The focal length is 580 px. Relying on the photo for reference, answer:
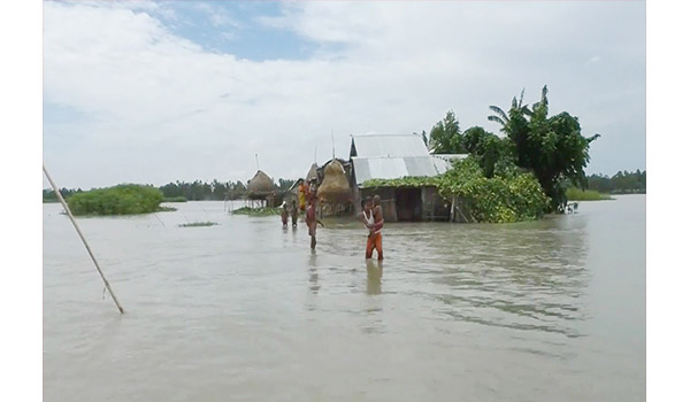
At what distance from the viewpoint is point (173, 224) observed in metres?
27.2

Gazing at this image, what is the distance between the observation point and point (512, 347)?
16.3 feet

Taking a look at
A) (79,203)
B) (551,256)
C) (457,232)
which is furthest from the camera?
(79,203)

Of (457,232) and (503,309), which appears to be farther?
(457,232)

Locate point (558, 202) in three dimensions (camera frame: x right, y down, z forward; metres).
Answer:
(10.34, 0.08, 28.20)

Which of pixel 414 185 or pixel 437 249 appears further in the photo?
pixel 414 185

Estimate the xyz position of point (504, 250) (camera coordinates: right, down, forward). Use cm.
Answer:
(335, 105, 1225)

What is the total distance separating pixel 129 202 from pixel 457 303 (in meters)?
37.8

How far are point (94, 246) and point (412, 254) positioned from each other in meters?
9.56

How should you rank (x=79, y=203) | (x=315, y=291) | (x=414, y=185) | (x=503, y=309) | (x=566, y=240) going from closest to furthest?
(x=503, y=309) < (x=315, y=291) < (x=566, y=240) < (x=414, y=185) < (x=79, y=203)

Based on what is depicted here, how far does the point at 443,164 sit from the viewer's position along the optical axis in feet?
81.1

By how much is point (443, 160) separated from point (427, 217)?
3.33 metres

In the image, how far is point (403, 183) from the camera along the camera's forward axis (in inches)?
872

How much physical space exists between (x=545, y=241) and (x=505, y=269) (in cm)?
511

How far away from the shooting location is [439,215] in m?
23.0

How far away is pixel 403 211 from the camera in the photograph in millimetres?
23984

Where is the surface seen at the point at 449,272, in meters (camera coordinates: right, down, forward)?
(1.66, 1.14, 9.26)

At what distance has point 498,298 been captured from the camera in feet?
23.3

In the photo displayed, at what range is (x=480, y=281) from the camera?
831cm

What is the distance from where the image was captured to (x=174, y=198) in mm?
64562

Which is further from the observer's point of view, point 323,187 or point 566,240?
point 323,187

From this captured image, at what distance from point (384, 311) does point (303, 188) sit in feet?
49.8

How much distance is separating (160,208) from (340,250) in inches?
1448
